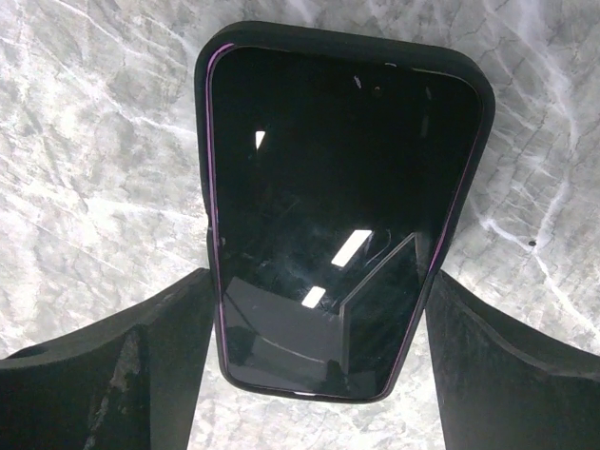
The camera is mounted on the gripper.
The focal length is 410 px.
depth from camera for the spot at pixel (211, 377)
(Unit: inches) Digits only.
8
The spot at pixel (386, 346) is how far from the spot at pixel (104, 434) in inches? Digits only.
4
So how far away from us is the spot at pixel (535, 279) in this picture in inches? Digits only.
6
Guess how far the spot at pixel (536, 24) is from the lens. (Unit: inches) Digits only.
4
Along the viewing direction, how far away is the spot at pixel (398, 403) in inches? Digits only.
8
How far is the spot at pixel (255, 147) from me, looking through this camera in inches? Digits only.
5
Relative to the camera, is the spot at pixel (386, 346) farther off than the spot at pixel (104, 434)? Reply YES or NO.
YES
